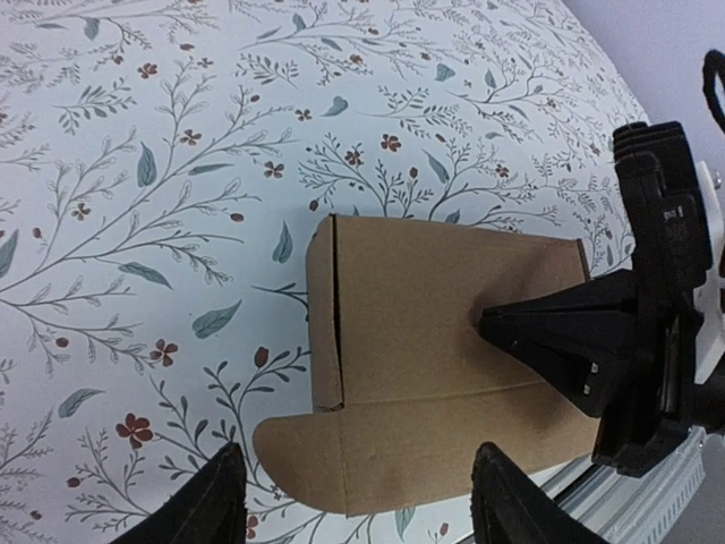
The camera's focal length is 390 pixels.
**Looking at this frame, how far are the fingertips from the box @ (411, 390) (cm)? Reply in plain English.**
Something like 8cm.

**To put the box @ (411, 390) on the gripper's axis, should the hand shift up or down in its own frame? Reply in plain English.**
It's down in the gripper's frame.

